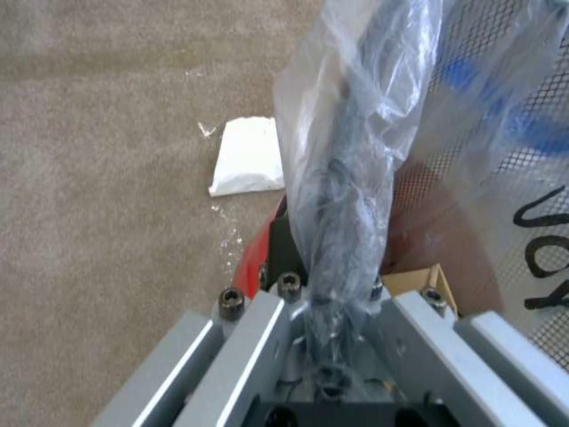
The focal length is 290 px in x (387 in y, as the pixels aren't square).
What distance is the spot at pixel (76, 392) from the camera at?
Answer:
I'd say 0.407 m.
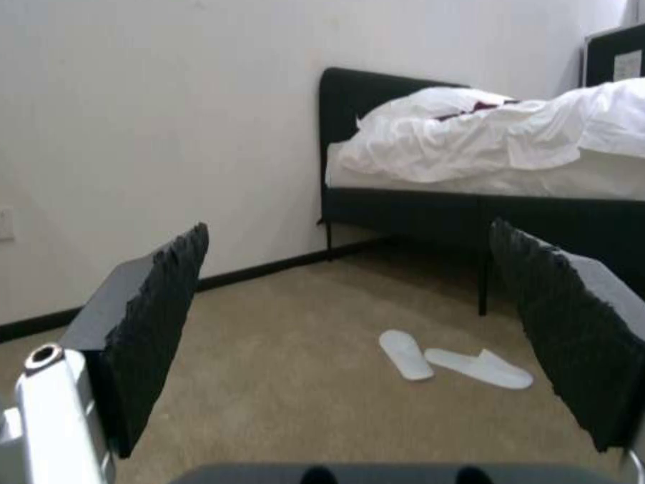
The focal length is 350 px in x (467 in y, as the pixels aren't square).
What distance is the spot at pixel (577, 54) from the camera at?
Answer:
I'd say 3.605 m.
